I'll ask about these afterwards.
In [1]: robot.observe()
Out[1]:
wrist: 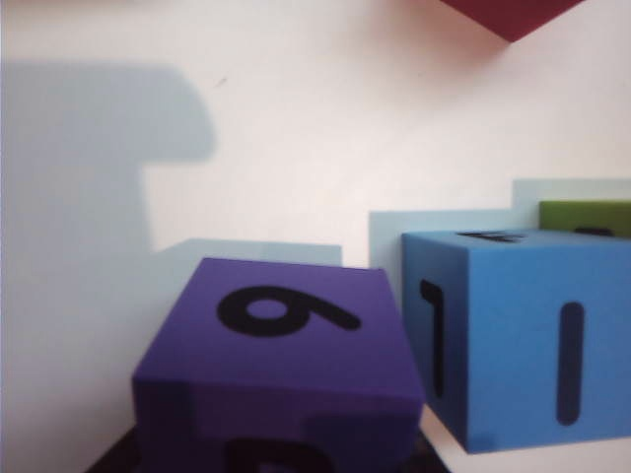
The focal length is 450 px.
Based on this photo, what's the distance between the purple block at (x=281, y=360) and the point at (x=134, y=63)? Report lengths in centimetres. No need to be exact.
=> approximately 11cm
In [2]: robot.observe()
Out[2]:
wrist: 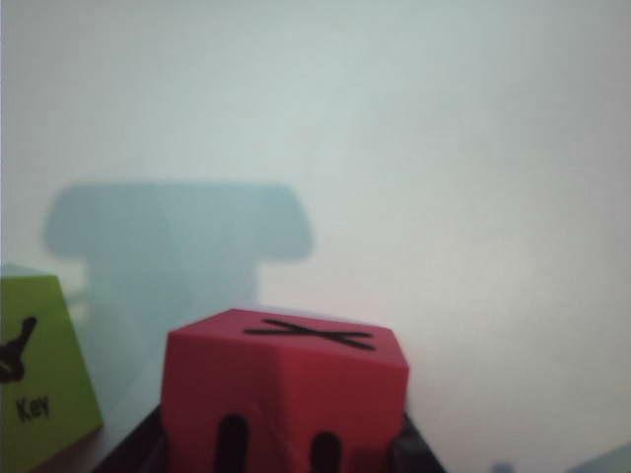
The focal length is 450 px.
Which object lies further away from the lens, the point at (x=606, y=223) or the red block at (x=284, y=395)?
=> the point at (x=606, y=223)
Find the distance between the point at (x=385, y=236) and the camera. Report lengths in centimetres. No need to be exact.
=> approximately 14cm
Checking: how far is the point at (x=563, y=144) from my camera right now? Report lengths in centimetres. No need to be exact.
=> approximately 14cm
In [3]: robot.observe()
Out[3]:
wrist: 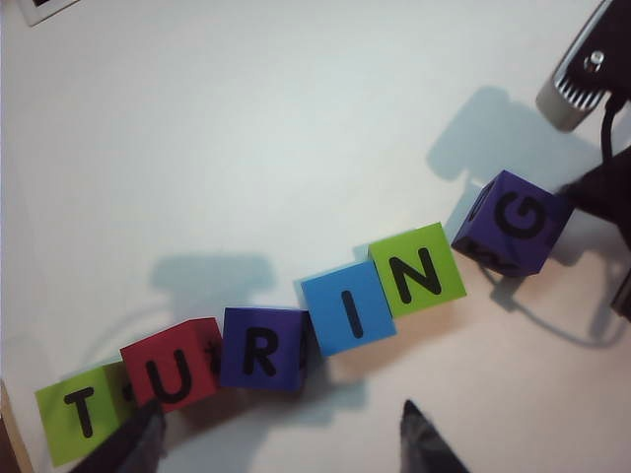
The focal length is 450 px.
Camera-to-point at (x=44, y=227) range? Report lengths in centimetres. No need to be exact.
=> approximately 37cm
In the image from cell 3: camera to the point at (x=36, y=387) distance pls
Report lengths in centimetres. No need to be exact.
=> approximately 35cm
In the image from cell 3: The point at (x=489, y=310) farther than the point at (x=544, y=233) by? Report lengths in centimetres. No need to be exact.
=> approximately 5cm
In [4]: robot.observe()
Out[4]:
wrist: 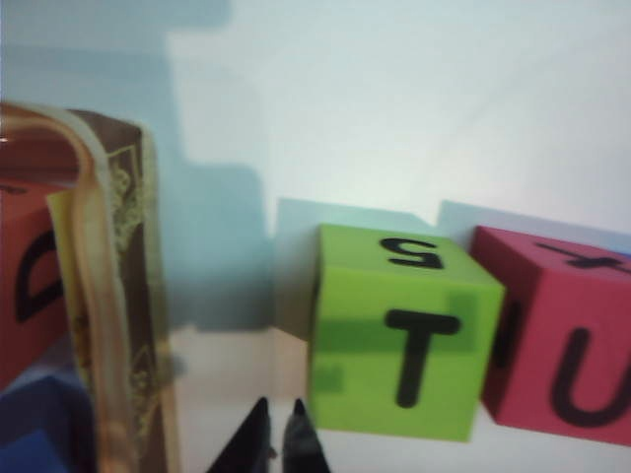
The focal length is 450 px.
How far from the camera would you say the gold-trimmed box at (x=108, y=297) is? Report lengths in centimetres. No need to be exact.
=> approximately 13cm
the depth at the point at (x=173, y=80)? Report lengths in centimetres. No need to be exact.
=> approximately 15cm
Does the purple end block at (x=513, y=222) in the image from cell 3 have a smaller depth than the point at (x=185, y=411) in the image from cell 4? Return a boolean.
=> false
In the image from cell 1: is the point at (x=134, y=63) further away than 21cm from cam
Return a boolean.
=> false
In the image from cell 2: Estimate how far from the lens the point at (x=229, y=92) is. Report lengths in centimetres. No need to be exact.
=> approximately 14cm
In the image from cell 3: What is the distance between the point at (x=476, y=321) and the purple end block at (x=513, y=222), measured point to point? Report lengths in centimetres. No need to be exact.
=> approximately 8cm
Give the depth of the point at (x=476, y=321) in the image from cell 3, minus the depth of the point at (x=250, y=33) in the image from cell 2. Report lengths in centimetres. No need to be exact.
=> 18cm
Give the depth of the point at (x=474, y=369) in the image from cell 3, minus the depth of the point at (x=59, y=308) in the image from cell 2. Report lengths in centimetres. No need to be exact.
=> 18cm
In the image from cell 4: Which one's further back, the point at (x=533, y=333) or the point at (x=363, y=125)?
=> the point at (x=363, y=125)
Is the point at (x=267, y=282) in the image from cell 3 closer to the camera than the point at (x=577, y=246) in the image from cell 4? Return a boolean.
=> false
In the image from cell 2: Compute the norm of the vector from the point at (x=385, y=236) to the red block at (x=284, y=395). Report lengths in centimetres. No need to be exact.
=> approximately 7cm
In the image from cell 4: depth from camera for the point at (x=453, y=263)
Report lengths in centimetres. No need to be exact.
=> approximately 14cm
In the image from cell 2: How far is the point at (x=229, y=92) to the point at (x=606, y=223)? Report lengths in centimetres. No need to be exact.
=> approximately 12cm
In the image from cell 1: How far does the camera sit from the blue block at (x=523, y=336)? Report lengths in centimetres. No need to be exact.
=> approximately 11cm
